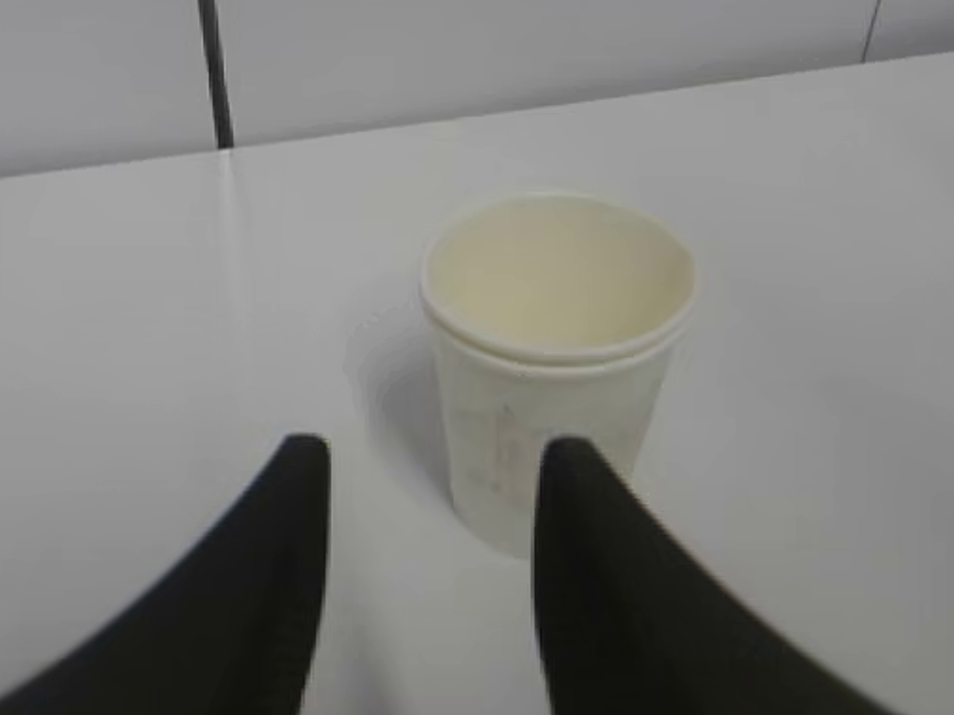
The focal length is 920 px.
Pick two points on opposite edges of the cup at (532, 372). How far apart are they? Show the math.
Physical span ≈ 5.7 cm
Edges: (441, 387), (672, 351)
Span in pixels = sqrt((672 - 441)^2 + (387 - 351)^2) = 234 px
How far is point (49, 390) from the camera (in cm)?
31.1
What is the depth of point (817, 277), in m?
0.369
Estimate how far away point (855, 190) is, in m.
0.428
